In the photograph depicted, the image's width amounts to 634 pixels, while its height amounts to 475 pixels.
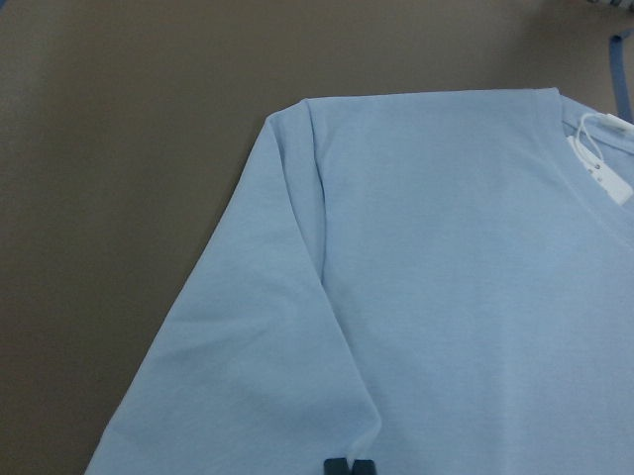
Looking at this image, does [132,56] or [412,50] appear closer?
[132,56]

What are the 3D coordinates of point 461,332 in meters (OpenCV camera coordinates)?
(0.068, 0.044, 0.219)

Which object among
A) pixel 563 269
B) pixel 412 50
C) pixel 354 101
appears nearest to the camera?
pixel 563 269

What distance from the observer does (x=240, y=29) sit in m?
0.288

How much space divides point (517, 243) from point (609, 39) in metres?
0.193

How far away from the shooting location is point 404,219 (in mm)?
242

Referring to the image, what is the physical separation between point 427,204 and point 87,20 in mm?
229

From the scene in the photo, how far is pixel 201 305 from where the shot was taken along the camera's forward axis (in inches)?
8.10

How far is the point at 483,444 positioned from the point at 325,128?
0.572ft

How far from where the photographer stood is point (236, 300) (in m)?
0.207

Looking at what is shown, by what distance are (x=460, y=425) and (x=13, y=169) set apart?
245 millimetres

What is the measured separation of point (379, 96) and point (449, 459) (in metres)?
0.196

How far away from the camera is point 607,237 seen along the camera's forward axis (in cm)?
25.3

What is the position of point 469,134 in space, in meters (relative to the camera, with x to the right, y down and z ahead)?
(0.089, -0.063, 0.272)

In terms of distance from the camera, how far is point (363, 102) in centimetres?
26.9

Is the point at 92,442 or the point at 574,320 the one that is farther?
the point at 574,320

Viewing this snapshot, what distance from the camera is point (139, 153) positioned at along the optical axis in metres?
0.242

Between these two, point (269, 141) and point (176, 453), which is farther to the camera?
point (269, 141)

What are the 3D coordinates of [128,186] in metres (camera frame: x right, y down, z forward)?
(-0.096, -0.027, 0.233)

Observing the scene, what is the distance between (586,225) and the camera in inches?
10.01

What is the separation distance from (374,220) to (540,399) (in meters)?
0.114

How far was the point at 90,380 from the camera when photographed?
193 millimetres

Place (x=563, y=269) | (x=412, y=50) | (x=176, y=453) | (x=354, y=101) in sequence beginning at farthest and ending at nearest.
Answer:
(x=412, y=50), (x=354, y=101), (x=563, y=269), (x=176, y=453)
